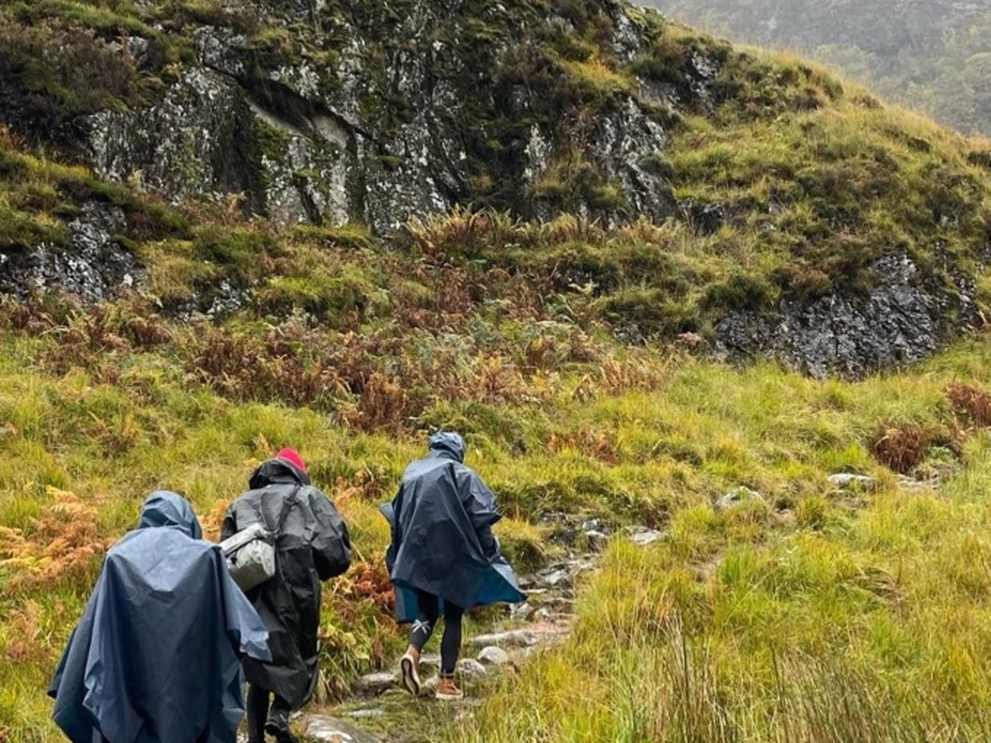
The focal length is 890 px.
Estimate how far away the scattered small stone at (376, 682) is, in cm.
632.4
